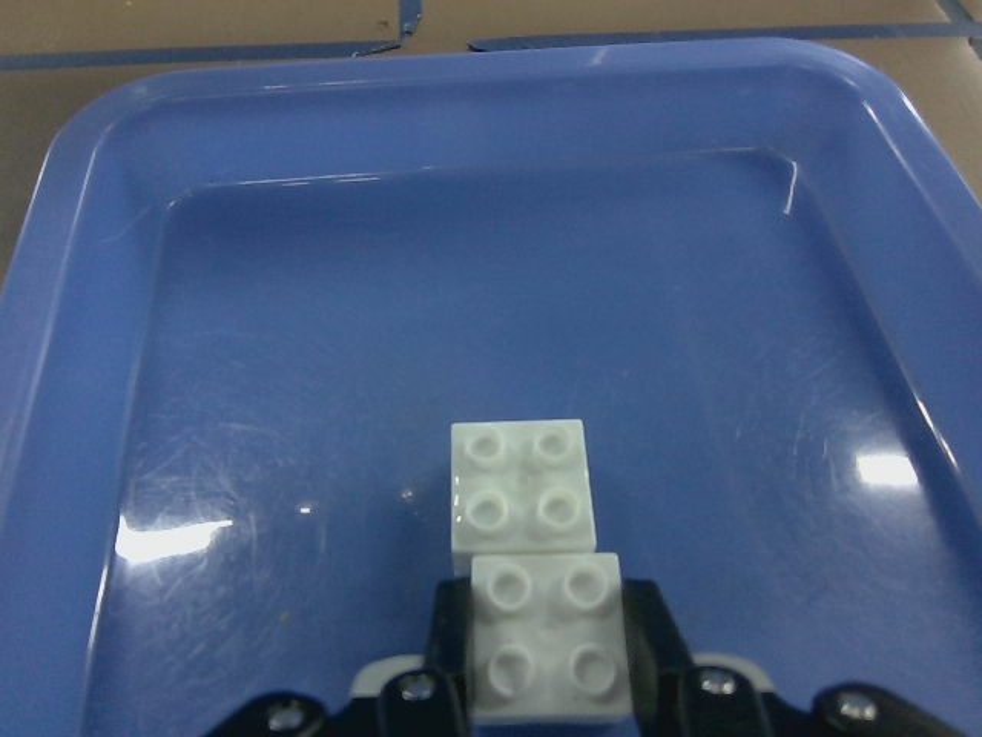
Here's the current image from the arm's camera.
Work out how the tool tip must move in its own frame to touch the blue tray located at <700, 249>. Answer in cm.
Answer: Right by 5.4 cm; up by 9.0 cm; forward by 7.8 cm.
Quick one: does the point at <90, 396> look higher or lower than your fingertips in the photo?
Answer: Higher.
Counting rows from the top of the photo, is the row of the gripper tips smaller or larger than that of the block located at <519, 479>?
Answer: Larger.
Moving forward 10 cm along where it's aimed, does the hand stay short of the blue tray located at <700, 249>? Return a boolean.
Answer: False
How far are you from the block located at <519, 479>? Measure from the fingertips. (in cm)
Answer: ~3.4 cm.
